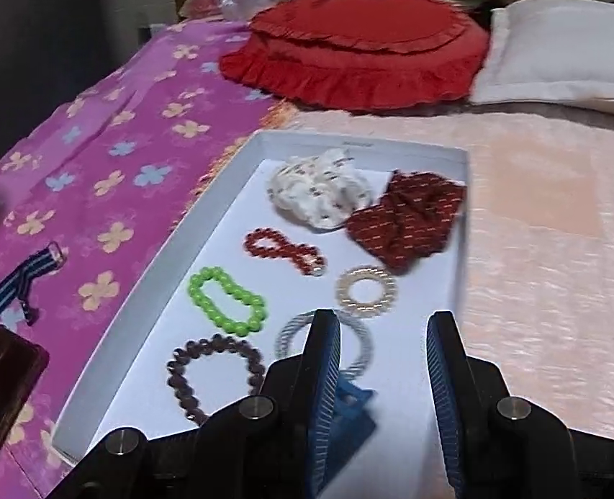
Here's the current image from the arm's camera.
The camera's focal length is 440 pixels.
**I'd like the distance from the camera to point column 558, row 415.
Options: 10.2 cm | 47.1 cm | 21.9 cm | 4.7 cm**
21.9 cm

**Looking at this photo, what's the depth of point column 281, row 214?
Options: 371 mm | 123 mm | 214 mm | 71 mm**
371 mm

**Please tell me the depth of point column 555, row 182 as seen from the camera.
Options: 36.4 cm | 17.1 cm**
36.4 cm

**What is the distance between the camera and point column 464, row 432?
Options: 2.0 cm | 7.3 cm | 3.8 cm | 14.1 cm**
7.3 cm

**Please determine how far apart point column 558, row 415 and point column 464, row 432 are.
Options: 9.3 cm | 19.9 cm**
19.9 cm

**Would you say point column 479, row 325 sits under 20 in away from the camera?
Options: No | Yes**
Yes

